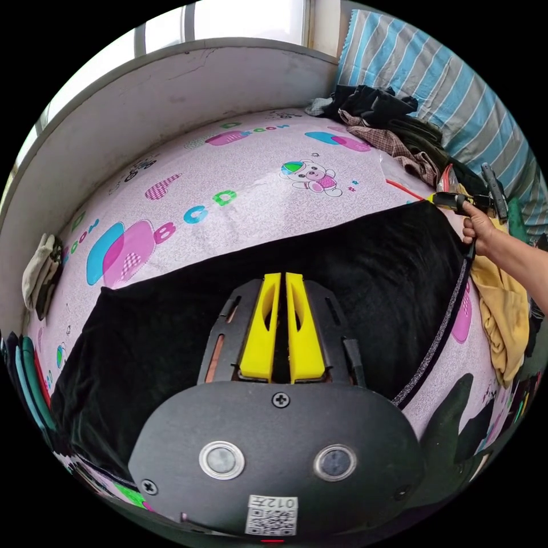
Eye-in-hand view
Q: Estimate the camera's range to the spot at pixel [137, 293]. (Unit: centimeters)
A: Around 15.5 cm.
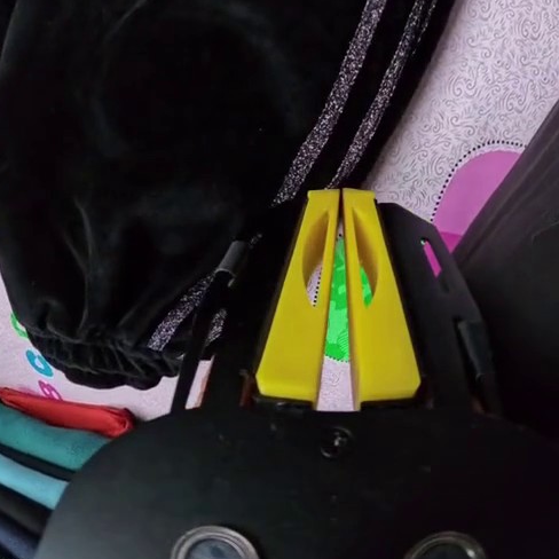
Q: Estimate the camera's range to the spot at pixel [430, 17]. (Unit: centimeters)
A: Around 12.3 cm.
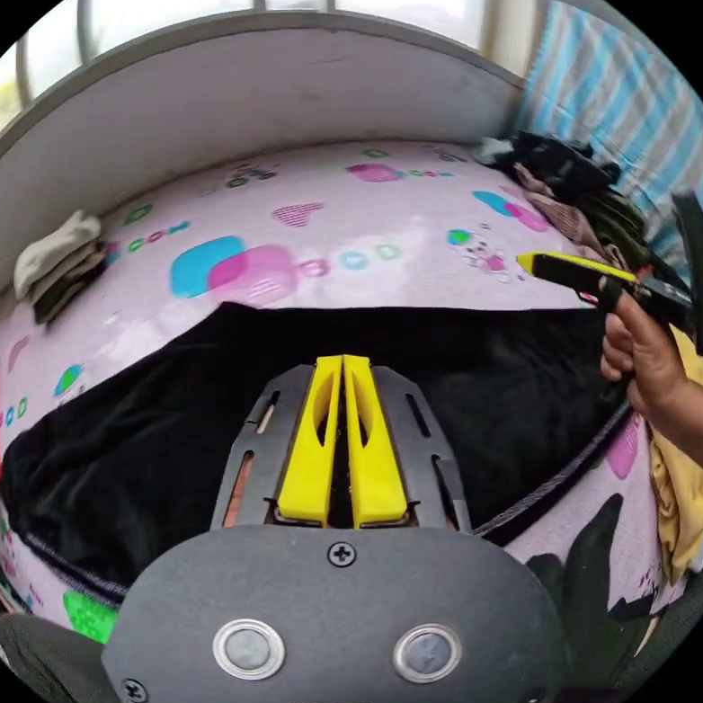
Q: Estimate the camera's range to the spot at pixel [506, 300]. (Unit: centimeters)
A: Around 35.8 cm.
